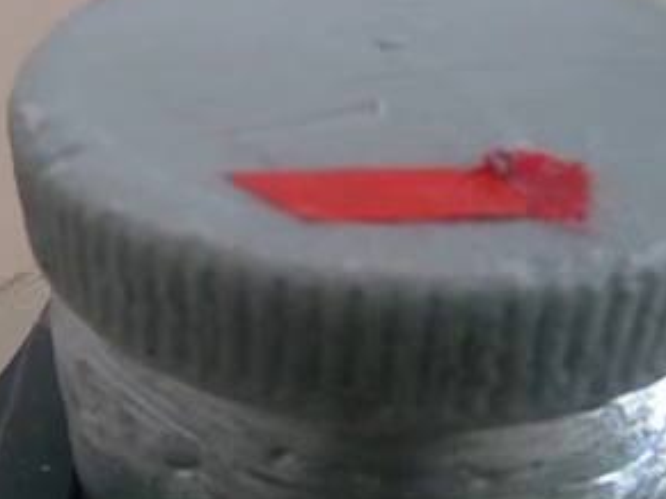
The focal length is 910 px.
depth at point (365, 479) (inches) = 2.1
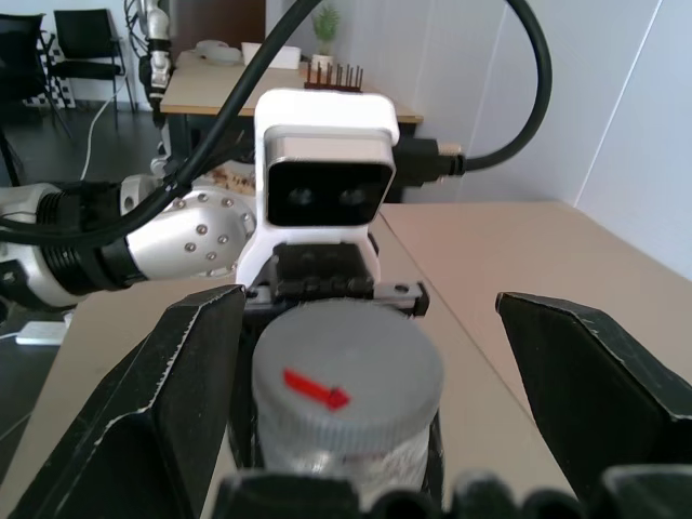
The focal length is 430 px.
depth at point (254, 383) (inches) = 4.0
